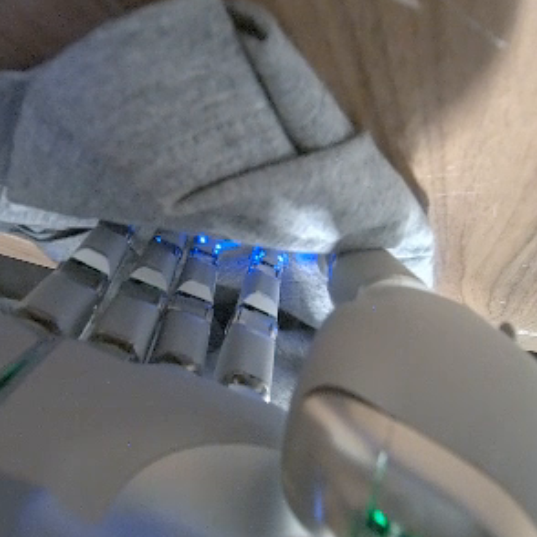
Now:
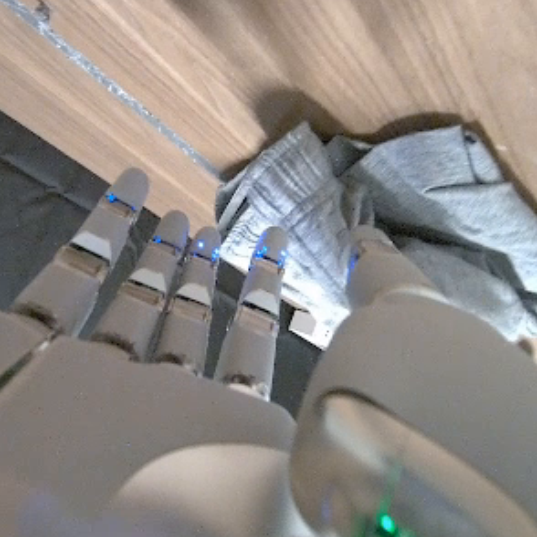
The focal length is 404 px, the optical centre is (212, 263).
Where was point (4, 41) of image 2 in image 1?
out of view
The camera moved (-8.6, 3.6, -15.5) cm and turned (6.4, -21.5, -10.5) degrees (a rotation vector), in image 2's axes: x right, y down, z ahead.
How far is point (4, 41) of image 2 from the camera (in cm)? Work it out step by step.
Same point in image 1: out of view, so can't triangulate
Depth ≈ 33.8 cm
